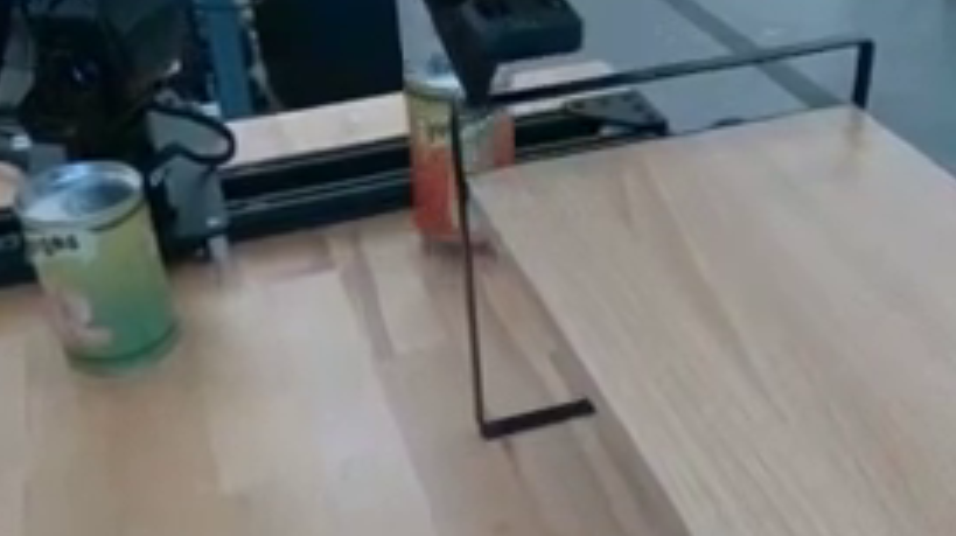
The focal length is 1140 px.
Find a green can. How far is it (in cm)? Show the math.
Location: (89, 222)
Endpoints: (72, 167), (124, 370)
Size in pixels = √((124 − 72)² + (370 − 167)²) = 210 px
True size ≈ 11.5 cm
Distance from the camera = focal length × true size / size in pixels = 1140 × 11.5 / 210 = 62.4 cm
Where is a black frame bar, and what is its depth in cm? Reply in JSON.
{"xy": [499, 425], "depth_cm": 59.6}
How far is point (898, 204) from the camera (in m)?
0.471
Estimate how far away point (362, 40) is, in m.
2.607
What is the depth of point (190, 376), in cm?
64.0
